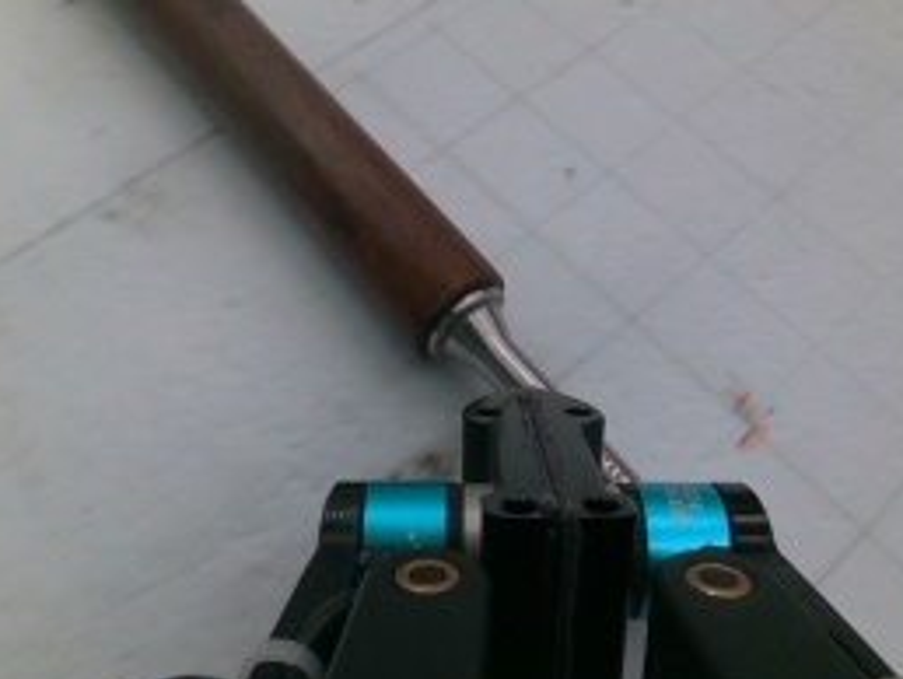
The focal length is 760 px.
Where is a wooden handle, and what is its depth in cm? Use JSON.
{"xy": [418, 260], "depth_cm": 10.6}
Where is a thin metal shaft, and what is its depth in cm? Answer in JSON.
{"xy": [470, 337], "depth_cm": 10.8}
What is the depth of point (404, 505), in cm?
8.1
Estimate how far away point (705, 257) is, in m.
0.131
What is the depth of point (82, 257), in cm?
12.7
